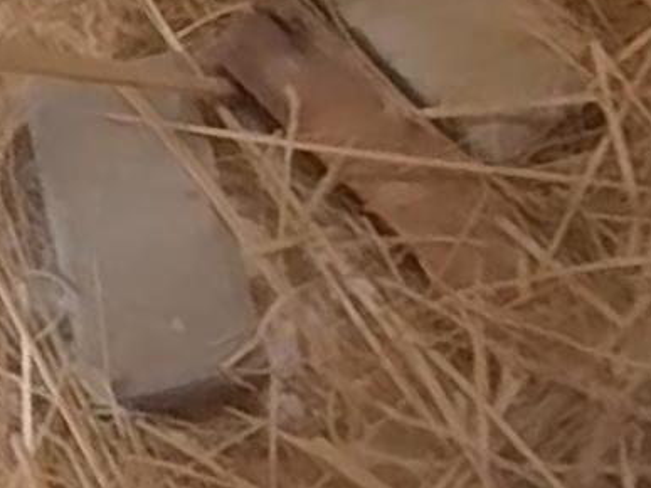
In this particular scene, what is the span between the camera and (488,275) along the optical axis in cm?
71.2

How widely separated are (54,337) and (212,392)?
0.099 m

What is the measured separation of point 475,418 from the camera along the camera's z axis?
67.0 cm

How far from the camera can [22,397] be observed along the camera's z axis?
684 mm

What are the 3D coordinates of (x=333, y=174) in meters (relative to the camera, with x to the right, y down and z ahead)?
(0.005, -0.042, 0.751)

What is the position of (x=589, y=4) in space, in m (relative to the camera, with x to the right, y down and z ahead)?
(0.165, -0.151, 0.784)

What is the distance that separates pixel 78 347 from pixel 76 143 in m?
0.129

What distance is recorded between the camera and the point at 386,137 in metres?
0.750

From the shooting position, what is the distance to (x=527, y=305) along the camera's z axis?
695 millimetres

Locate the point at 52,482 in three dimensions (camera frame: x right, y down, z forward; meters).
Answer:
(-0.150, 0.131, 0.674)

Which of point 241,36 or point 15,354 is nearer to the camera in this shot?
point 15,354

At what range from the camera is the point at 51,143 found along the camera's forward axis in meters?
0.731

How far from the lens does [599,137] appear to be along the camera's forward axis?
28.46 inches

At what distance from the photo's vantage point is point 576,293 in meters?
0.692

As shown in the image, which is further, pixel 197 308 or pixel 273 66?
pixel 273 66

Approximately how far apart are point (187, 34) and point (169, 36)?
0.040ft

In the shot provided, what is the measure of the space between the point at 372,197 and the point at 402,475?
167 mm

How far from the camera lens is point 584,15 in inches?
30.52

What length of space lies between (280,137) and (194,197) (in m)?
0.066

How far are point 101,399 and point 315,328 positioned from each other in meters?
0.140
